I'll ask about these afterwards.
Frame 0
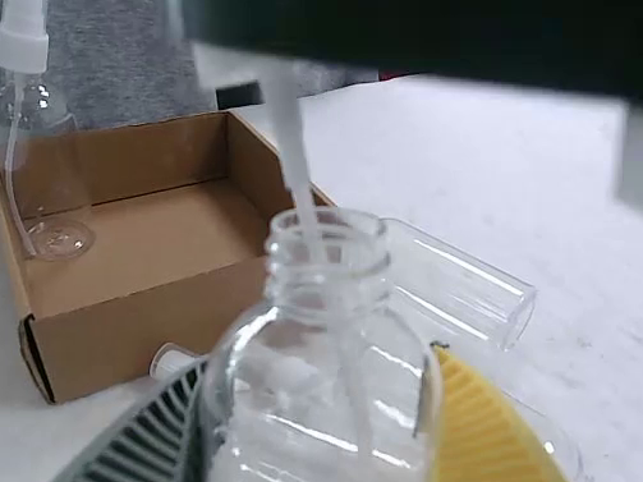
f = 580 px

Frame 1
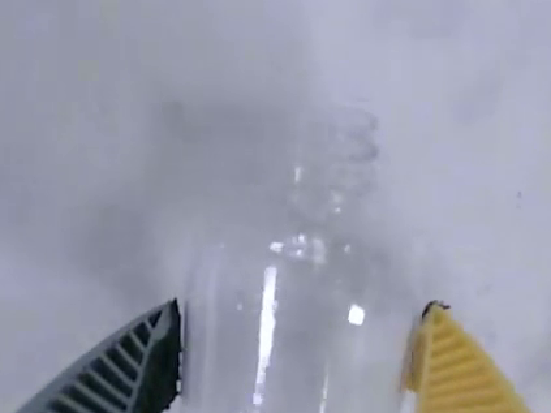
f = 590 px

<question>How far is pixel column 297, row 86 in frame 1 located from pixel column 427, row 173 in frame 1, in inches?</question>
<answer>1.4 inches</answer>
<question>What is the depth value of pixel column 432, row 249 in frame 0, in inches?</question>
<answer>16.4 inches</answer>
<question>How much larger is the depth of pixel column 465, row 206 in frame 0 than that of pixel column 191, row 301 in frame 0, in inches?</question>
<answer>7.0 inches</answer>
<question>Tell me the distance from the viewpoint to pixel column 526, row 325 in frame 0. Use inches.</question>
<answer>13.9 inches</answer>
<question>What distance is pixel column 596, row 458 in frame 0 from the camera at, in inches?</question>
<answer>11.1 inches</answer>
